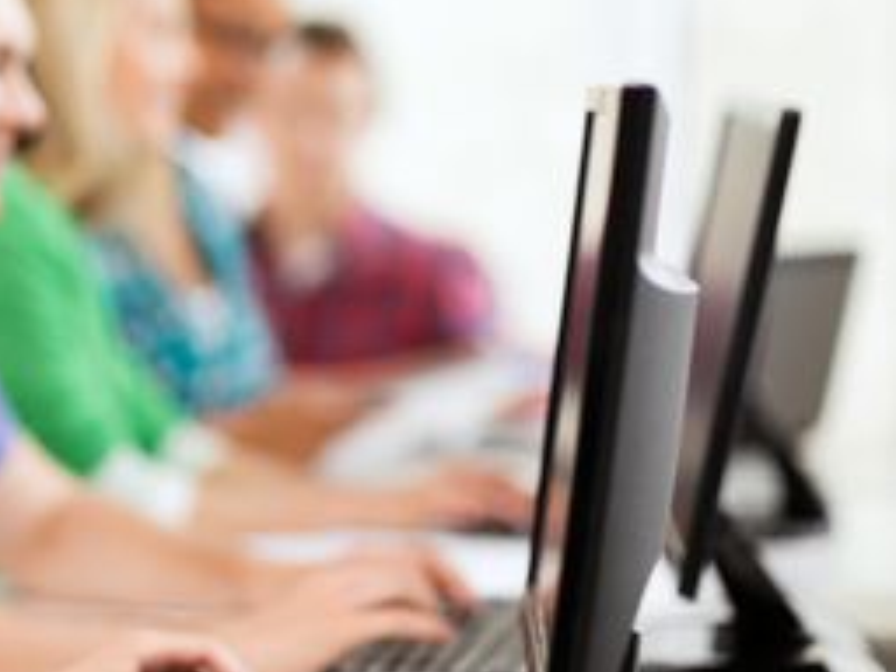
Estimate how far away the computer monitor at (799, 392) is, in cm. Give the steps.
Opposite edges: (808, 253), (776, 536)
Actual size ≈ 22.5 cm
Size in the image = √((808 - 776)² + (536 - 253)²) = 285 px
Focal length ≈ 4410 px
Distance from the camera = focal length × actual size / size in the image = 4410 × 22.5 / 285 = 348.2 cm
